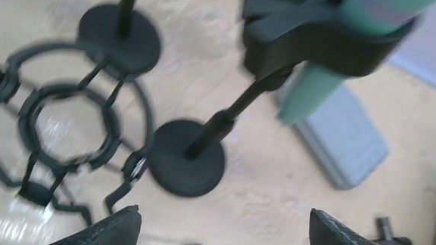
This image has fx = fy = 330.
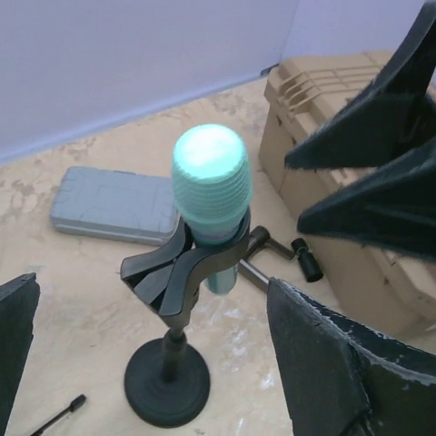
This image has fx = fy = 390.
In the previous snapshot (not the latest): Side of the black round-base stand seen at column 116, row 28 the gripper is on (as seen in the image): right
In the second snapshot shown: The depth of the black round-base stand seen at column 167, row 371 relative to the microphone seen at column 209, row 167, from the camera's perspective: farther.
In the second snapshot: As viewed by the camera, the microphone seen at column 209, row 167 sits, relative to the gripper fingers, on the right.
